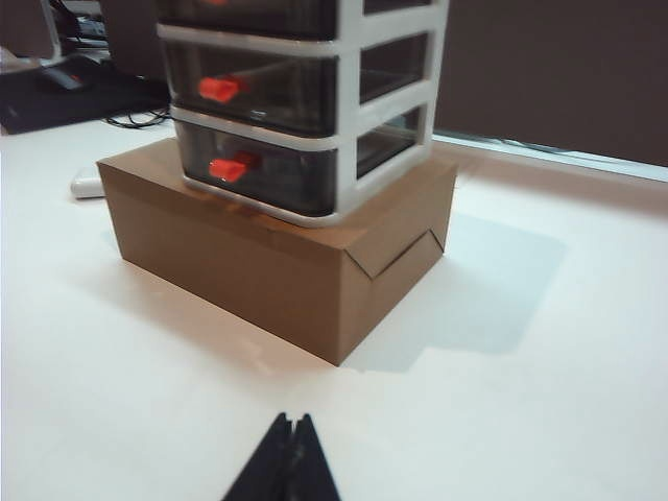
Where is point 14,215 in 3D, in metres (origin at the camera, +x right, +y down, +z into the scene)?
(-0.337, -0.035, 0.492)

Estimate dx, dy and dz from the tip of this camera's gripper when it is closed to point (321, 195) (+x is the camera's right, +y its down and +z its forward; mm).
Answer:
(-2, -69, 187)

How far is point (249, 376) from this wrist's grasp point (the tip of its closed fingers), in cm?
22.2

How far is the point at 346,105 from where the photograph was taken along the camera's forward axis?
0.27 m

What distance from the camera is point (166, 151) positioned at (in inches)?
15.75

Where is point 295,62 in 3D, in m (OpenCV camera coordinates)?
(-0.023, -0.097, 0.246)

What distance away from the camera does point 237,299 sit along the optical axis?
345 mm

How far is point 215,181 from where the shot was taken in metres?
0.32

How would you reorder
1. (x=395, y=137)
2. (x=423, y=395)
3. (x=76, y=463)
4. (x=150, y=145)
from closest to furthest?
(x=76, y=463)
(x=423, y=395)
(x=395, y=137)
(x=150, y=145)

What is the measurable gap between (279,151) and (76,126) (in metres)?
0.62

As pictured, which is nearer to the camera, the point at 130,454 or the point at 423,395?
the point at 130,454

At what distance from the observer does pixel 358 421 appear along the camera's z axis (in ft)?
0.91

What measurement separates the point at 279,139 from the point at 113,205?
0.661ft

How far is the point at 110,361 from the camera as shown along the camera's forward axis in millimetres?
318

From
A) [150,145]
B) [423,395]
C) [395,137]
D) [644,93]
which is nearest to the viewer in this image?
[423,395]

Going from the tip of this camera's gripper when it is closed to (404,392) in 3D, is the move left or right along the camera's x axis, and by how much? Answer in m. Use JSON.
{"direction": "right", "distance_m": 0.049}

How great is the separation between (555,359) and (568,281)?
104 mm

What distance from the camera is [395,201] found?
32.1cm

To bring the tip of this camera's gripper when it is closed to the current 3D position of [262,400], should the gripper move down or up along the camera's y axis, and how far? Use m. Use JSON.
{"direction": "down", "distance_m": 0.056}

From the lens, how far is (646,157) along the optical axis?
57.0cm

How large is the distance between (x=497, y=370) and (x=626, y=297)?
0.15 m

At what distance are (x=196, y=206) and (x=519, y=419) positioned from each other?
0.25m

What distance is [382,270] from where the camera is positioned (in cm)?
32.8

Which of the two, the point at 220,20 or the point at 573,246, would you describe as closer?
the point at 220,20

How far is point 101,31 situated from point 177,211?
139.6 cm

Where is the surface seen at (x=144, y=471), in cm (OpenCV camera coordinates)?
(-10.3, 11.7, 25.0)

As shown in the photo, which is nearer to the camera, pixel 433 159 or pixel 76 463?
pixel 76 463
